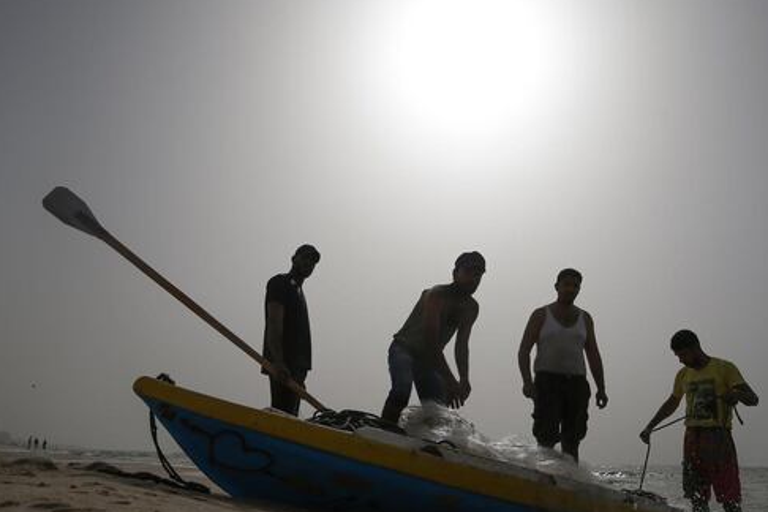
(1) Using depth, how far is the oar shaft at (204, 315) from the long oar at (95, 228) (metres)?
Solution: Approximately 0.911 metres.
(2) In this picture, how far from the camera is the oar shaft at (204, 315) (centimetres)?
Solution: 438.9 centimetres from the camera.
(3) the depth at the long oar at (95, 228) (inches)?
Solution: Estimated at 173.7 inches.
